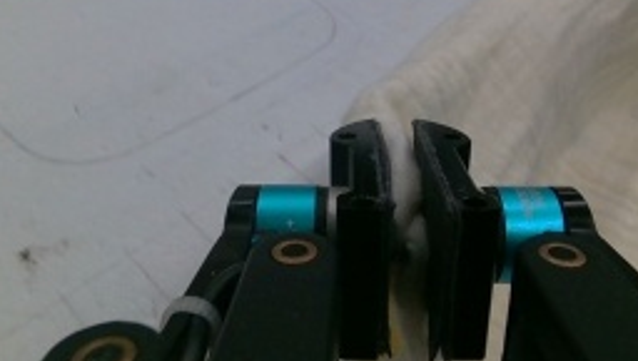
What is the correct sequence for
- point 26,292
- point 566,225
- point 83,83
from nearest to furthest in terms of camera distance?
1. point 566,225
2. point 26,292
3. point 83,83

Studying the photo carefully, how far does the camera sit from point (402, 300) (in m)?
0.091

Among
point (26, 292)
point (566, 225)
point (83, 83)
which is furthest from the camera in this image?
point (83, 83)

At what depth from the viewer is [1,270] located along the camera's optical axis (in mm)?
150

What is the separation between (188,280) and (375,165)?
0.086 m

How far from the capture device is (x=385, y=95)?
0.123 meters

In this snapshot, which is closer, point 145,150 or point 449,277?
point 449,277

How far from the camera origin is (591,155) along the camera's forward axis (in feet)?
0.685

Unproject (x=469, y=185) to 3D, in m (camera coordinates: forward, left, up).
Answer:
(0.083, -0.023, -0.001)

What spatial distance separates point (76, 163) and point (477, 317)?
142 millimetres

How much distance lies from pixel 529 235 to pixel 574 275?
13mm

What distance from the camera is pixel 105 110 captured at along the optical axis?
0.193 meters

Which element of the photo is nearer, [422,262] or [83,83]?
[422,262]

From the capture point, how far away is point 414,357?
0.093 meters

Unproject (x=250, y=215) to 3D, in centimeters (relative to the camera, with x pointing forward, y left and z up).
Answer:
(8.5, 1.0, -0.5)

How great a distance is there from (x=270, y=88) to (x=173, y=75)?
0.037 metres

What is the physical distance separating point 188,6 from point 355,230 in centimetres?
19.2

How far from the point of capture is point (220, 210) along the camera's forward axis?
0.566 ft

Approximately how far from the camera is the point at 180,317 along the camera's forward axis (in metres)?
0.066

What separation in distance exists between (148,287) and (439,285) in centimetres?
9.6

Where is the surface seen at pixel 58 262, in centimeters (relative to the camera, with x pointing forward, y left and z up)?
(15.4, 7.2, -2.2)

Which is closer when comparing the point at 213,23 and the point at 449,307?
the point at 449,307

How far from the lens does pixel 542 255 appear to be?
0.233 ft
